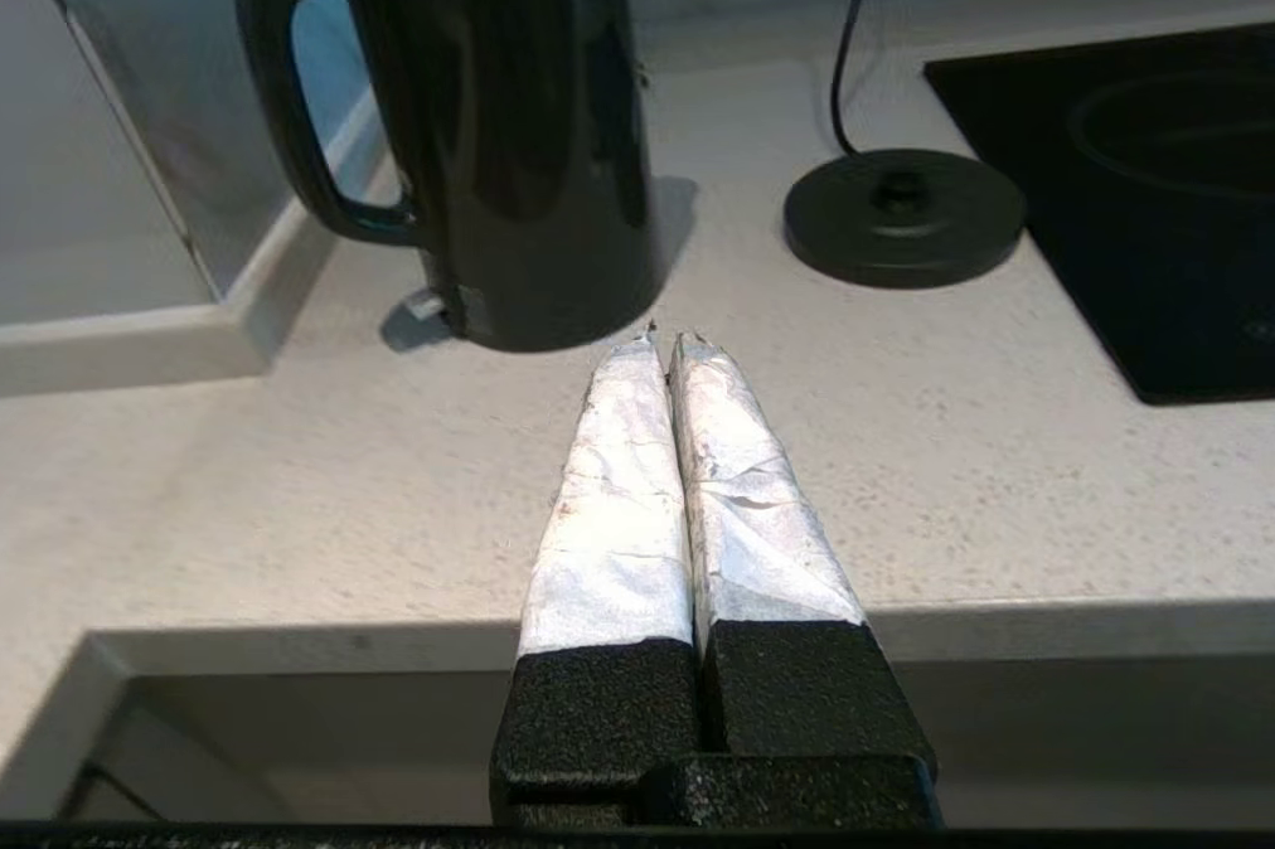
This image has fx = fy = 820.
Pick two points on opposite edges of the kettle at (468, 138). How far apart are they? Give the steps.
Real size ≈ 16.9 cm
Edge pixels: (282, 162), (640, 116)
Size in the image = √((640 - 282)² + (162 - 116)²) = 361 px
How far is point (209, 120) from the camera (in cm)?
48.1
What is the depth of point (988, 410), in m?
0.38
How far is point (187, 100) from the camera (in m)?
0.46
